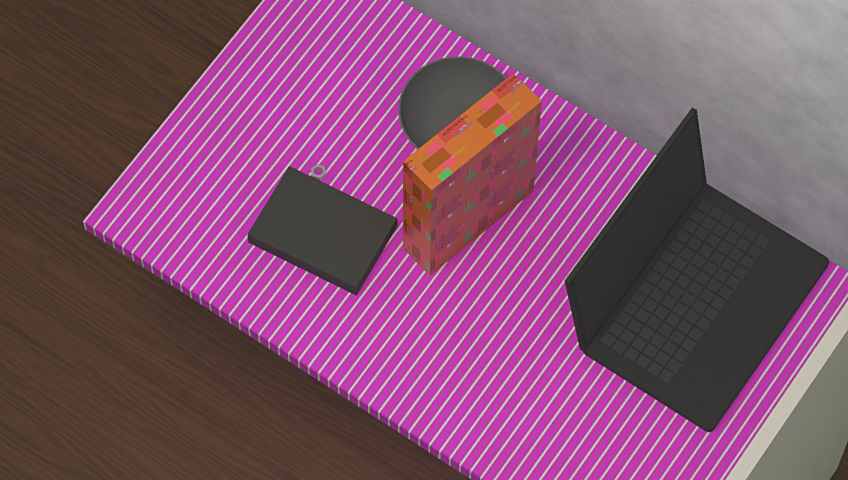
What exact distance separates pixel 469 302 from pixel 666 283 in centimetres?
27.5

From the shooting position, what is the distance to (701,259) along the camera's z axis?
4091mm

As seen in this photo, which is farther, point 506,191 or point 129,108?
point 129,108

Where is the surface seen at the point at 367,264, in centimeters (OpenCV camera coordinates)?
(-7.8, 3.4, 406.7)

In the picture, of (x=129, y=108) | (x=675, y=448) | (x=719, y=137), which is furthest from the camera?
(x=129, y=108)

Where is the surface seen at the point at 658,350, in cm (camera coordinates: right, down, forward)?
(32.2, 15.2, 403.5)

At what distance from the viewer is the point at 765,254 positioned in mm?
4096

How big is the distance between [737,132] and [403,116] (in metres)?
0.502

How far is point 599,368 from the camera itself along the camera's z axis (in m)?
4.036

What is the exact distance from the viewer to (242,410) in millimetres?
4752

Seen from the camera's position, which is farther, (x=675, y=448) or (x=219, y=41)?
(x=219, y=41)

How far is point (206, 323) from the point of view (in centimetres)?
481.5

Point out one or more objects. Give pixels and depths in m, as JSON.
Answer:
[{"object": "box", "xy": [322, 230], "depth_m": 4.087}]

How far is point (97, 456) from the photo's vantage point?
471.8cm

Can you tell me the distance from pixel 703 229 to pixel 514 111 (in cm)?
38.5

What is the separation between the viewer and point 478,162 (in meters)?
3.889

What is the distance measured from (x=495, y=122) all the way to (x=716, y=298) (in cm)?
43.4

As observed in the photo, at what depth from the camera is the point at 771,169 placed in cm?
430.5
